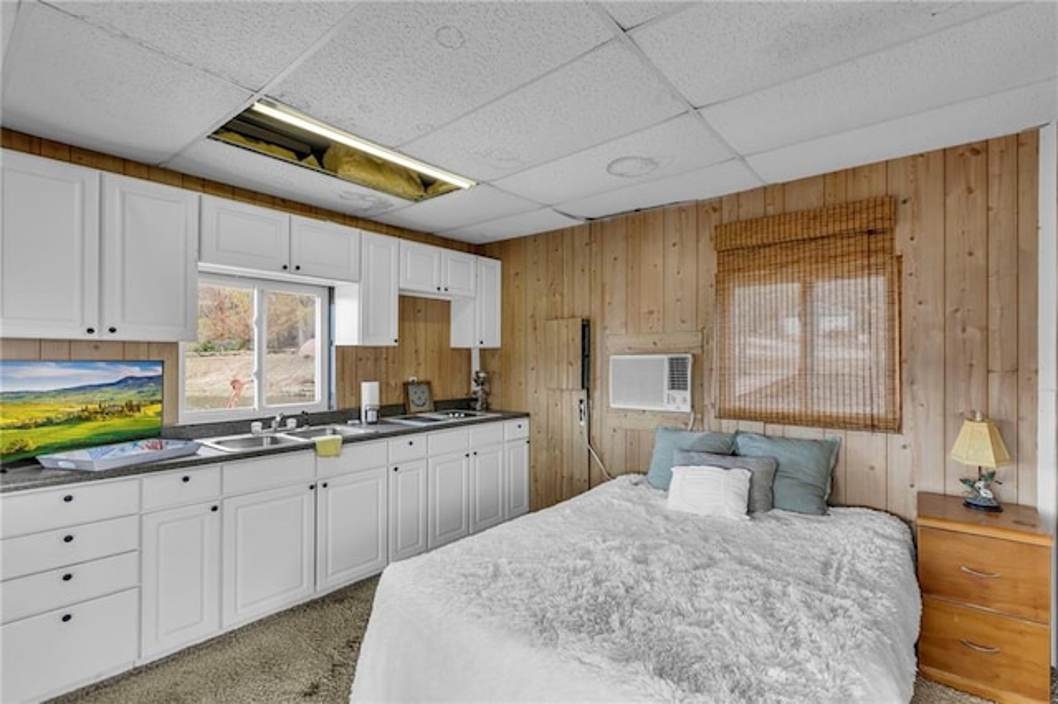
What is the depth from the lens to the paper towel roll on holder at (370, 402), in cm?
373.6
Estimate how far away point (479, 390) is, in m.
4.66
